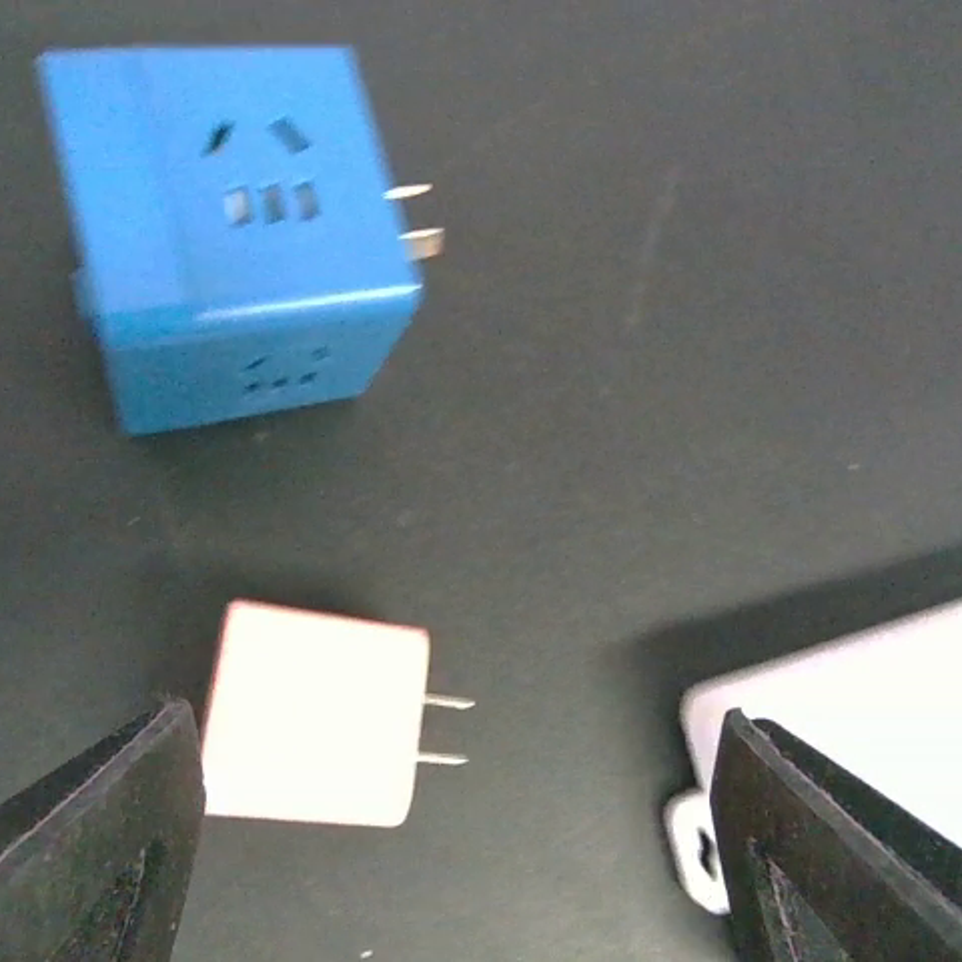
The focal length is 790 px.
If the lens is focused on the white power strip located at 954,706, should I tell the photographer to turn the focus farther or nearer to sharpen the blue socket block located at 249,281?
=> nearer
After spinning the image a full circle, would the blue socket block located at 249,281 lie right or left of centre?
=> left
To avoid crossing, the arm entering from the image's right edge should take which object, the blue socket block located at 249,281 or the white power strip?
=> the white power strip
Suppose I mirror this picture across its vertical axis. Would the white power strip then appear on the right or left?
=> left
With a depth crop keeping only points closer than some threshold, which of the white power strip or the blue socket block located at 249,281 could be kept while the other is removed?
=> the blue socket block
